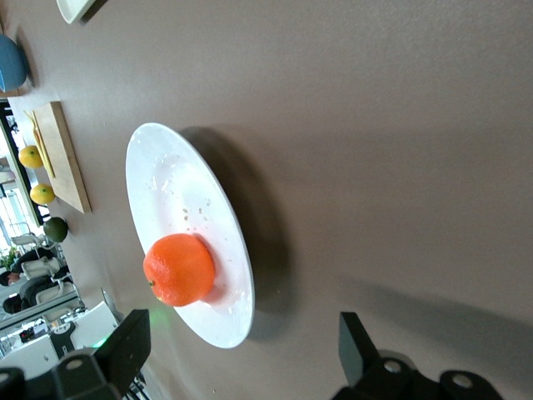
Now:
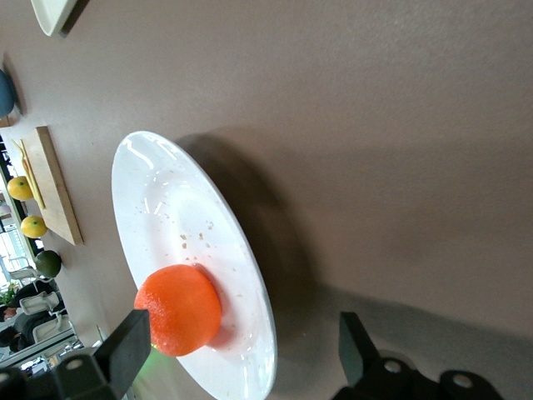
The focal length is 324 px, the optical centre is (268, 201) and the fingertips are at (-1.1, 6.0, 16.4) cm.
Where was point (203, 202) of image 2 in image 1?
[203, 183]
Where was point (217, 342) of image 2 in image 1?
[210, 297]
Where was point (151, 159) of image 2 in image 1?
[160, 145]
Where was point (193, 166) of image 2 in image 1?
[195, 154]
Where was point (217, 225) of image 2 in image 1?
[214, 202]
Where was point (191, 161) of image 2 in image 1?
[194, 150]
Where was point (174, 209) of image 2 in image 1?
[178, 187]
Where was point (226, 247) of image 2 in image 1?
[220, 220]
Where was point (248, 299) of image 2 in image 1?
[236, 263]
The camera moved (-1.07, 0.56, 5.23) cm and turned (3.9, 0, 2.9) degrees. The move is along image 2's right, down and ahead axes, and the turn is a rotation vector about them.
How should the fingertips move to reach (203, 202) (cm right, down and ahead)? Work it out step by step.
In image 1: (203, 183)
Lens distortion: small
Corrected for the turn = (203, 183) rotated by (-3.9, 0, -2.9) degrees = (203, 208)
Disparity in y = 208 − 202 = 6 px, too small to triangulate
Estimated depth ≈ 24.2 cm
Right of the camera = (x − centre x) × depth / focal length = (203 − 268) × 24.2 / 324 = -4.9 cm
Down from the camera = (y − centre y) × depth / focal length = (202 − 201) × 24.2 / 324 = 0.1 cm
From the fingertips = (right, down, depth) − fingertips = (-4.9, 0.1, 24.2) − (-1.1, 6.0, 16.4) = (-3.8, -5.9, 7.8) cm
Would closing now pinch that exact spot? no
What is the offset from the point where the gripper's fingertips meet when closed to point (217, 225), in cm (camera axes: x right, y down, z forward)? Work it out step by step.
In image 1: (214, 202)
Lens distortion: small
Corrected for the turn = (214, 202) rotated by (-3.9, 0, -2.9) degrees = (215, 227)
Disparity in x = 215 − 217 = -2 px, too small to triangulate
Estimated depth ≈ 23.8 cm
Right of the camera = (x − centre x) × depth / focal length = (217 − 268) × 23.8 / 324 = -3.7 cm
Down from the camera = (y − centre y) × depth / focal length = (225 − 201) × 23.8 / 324 = 1.8 cm
From the fingertips = (right, down, depth) − fingertips = (-3.7, 1.8, 23.8) − (-1.1, 6.0, 16.4) = (-2.6, -4.2, 7.4) cm
Would closing now pinch that exact spot? no
